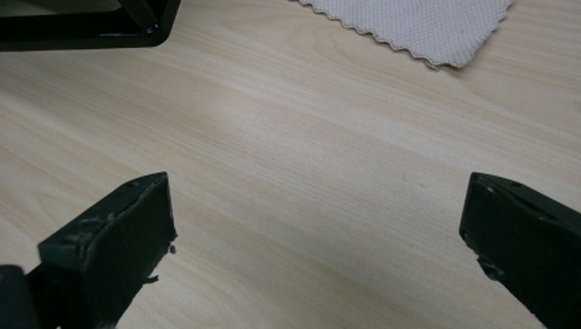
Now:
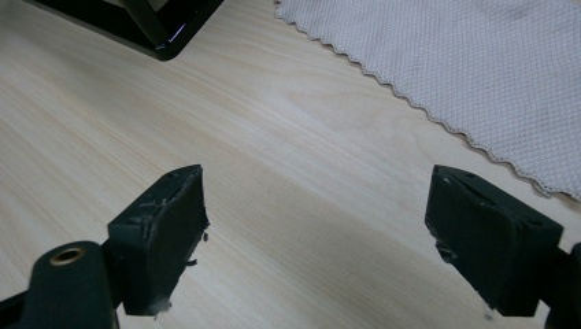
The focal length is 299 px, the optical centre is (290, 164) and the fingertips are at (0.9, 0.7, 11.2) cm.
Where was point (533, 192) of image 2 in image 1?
[426, 69]
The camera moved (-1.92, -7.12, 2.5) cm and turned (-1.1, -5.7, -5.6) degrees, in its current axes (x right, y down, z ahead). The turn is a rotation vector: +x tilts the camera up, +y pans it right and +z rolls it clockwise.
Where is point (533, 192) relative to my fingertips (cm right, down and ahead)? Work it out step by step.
Match in image 1: (426, 69)
Lens distortion: small
Corrected for the turn = (426, 69) rotated by (1.1, 5.7, 5.6) degrees = (474, 73)
Shift in y = 73 − 192 = -119 px
Pixels from centre = 73 − 164 = -91 px
Depth = (focal length × move down − pixels from centre × move ahead) ÷ shift = (299 × (-7.12) − (-91) × 2.5) ÷ (-119) = (-2128.88 − (-227.5)) ÷ (-119) = -1901.38 ÷ (-119) = 16.0 cm
Right of the camera ≈ 13.2 cm
Down from the camera ≈ 1.5 cm
Offset = (right, down, depth) − fingertips = (13.2, 1.5, 16.0) − (0.9, 0.7, 11.2) = (12.3, 0.8, 4.8) cm
Between the fingers? no
